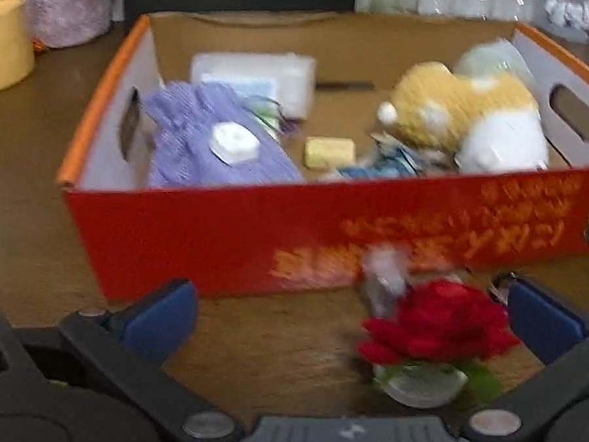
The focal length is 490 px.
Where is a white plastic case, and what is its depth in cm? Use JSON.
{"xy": [258, 71], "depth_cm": 33.2}
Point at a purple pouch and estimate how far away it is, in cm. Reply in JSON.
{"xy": [213, 143], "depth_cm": 27.0}
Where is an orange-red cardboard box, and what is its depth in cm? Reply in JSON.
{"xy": [487, 231], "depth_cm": 23.5}
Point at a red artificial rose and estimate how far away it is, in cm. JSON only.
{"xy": [438, 329], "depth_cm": 17.0}
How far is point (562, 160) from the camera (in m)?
0.362
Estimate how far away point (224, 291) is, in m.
0.222
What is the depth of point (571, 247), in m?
0.263
